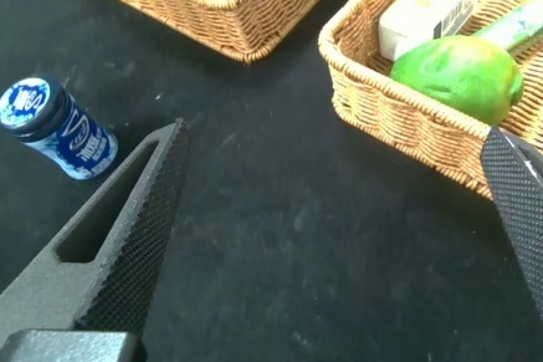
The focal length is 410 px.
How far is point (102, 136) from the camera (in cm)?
33.1
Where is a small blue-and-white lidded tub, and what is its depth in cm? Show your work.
Pixel: (54, 129)
Edges: (36, 150), (79, 106)
Size in pixels = sqrt((79 - 36)^2 + (150 - 106)^2) = 62 px
Real size ≈ 4.4 cm
Distance from the camera = focal length * real size / size in pixels = 410 * 4.4 / 62 = 29.1 cm
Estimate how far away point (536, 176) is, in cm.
9.6
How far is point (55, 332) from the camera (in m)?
0.07
